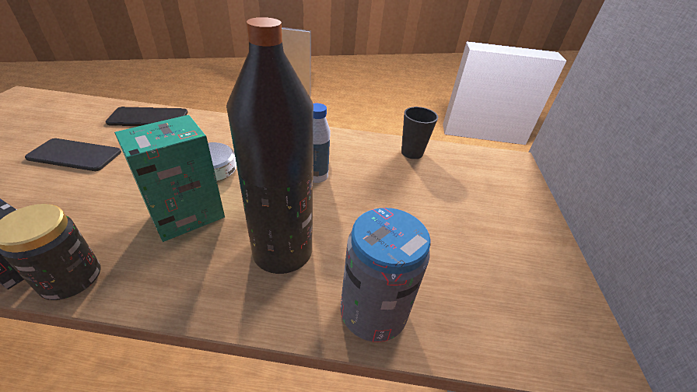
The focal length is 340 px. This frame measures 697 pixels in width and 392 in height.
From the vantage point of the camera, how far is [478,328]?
0.433 meters

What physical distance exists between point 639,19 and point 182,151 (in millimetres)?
666

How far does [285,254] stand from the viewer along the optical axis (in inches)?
17.65

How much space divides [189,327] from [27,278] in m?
0.186

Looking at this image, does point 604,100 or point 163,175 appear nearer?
point 163,175

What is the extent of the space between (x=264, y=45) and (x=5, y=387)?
1.405 metres

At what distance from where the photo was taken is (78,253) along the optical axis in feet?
1.329

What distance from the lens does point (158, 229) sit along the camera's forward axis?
1.581ft

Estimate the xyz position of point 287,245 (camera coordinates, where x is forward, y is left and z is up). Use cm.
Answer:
(43.8, 7.9, -6.4)

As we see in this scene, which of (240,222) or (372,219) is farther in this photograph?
(240,222)

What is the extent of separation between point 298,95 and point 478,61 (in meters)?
2.022

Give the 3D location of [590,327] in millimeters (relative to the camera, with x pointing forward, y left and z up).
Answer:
(446, -317, -173)

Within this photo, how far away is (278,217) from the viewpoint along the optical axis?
0.401 meters

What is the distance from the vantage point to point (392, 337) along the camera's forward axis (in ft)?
1.331

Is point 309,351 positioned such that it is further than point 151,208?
No

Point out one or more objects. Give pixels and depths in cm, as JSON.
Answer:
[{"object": "phone", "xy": [74, 154], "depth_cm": 62.6}, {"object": "bottle", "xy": [320, 144], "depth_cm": 57.6}, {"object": "jar", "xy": [383, 272], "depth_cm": 32.5}, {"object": "box", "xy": [173, 174], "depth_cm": 44.9}]

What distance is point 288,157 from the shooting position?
1.153 ft

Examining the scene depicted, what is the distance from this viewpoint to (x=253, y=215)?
0.408 metres
